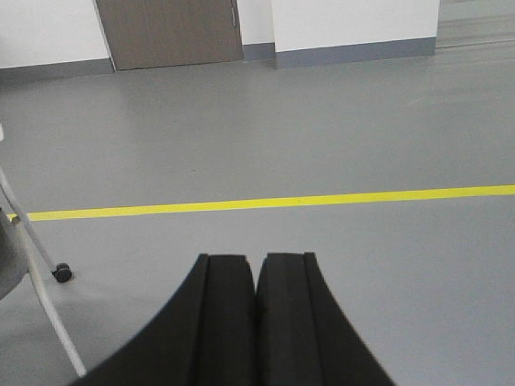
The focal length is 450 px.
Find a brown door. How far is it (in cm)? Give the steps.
Location: (167, 16)
Edges: (101, 21), (236, 10)
Size in the image = √((236 − 101)² + (21 − 10)²) = 135 px
Real size ≈ 91.3 cm
Distance from the camera = focal length × real size / size in the image = 450 × 91.3 / 135 = 304.3 cm
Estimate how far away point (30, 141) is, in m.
2.389
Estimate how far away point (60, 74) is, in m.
3.269
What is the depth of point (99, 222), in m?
1.688
